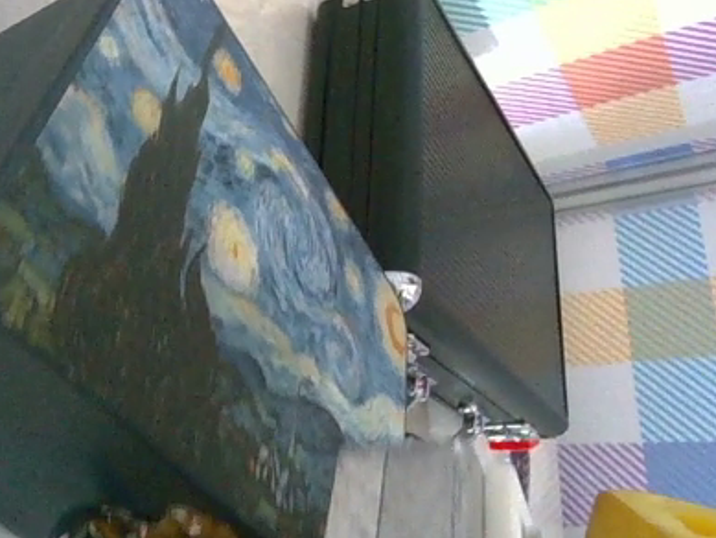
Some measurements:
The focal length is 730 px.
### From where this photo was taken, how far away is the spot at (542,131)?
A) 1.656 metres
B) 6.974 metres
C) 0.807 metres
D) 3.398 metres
C

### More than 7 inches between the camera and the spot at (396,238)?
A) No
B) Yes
B

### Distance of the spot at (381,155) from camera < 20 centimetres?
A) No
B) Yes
A

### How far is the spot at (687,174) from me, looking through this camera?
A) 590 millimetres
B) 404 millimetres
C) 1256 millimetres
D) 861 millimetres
D

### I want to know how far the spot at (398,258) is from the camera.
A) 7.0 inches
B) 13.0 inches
B

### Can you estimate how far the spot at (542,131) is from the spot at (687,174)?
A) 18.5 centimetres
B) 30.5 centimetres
A

